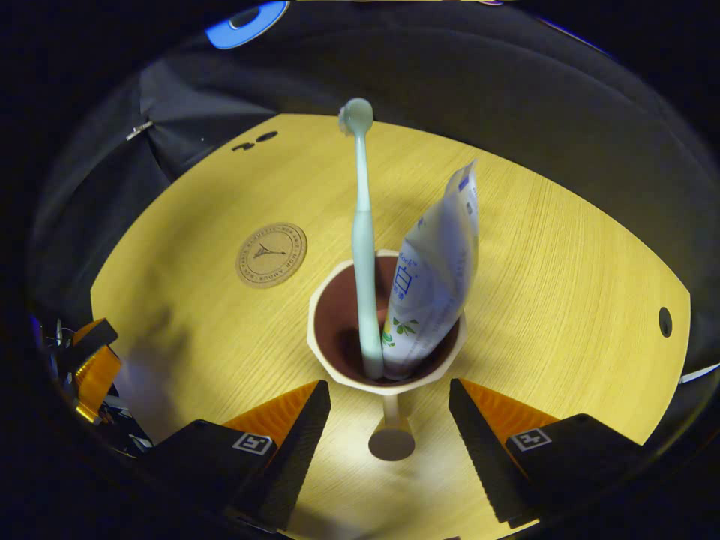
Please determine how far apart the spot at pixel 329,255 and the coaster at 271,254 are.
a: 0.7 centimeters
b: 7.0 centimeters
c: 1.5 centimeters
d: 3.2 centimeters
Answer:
b: 7.0 centimeters
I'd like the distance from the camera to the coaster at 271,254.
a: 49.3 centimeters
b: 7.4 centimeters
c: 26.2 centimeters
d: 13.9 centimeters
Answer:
c: 26.2 centimeters
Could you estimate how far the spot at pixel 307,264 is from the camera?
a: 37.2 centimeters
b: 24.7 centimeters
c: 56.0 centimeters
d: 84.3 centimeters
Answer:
b: 24.7 centimeters
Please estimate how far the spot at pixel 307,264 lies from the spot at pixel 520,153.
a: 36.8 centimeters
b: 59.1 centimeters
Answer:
a: 36.8 centimeters
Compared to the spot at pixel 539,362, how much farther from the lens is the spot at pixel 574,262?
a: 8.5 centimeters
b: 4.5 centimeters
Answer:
b: 4.5 centimeters
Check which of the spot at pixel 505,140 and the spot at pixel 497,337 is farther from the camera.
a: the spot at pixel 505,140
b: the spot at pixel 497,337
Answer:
a: the spot at pixel 505,140
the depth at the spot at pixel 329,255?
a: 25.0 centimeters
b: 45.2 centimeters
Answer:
a: 25.0 centimeters
